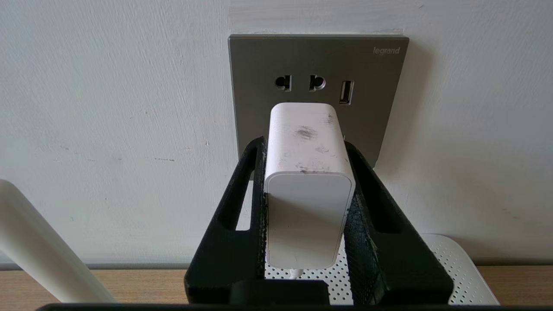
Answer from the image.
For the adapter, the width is 1 inch.
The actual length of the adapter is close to 3 inches.
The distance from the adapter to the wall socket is 3 inches.
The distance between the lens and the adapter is 3 inches.
